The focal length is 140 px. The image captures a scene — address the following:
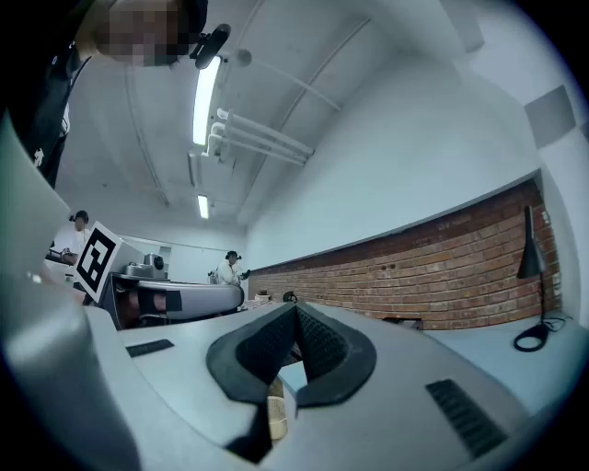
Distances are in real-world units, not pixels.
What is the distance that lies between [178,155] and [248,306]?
3154mm

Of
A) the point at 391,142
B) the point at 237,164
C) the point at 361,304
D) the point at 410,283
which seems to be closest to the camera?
the point at 410,283

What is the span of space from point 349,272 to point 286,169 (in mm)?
2146

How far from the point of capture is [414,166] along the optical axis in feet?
2.194

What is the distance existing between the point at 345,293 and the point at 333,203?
33.63 inches

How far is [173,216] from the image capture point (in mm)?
3696

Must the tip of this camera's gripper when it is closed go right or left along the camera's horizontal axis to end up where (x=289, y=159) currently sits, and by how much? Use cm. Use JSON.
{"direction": "left", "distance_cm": 9.5}

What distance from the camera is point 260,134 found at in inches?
61.59

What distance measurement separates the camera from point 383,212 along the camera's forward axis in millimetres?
852

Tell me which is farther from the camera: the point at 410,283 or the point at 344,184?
the point at 344,184

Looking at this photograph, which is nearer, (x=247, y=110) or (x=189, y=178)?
(x=247, y=110)

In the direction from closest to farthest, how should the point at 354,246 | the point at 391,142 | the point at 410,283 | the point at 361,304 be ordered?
the point at 410,283, the point at 391,142, the point at 361,304, the point at 354,246

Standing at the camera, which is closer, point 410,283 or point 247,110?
point 410,283

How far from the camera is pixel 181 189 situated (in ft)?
9.675

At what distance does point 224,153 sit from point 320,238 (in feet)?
6.100

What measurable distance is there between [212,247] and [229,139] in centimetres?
372.7

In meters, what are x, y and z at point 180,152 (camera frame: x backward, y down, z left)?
(-1.987, -1.612, 2.257)

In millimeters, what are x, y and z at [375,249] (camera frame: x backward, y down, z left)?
(-996, 117, -620)

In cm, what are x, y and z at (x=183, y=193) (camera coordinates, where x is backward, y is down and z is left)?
(-313.1, -114.5, 313.6)

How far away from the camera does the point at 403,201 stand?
0.733 m

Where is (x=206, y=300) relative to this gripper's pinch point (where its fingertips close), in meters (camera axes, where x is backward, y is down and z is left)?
(-0.001, 0.008, 0.076)

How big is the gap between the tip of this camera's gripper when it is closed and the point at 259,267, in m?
3.142

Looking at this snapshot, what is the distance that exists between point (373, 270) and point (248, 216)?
396.8 centimetres

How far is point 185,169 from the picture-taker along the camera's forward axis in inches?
94.68

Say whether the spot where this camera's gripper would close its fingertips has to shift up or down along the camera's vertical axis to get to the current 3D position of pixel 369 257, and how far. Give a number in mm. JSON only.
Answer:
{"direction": "down", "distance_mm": 127}

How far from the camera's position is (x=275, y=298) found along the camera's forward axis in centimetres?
239.7

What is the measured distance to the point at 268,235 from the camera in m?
2.744
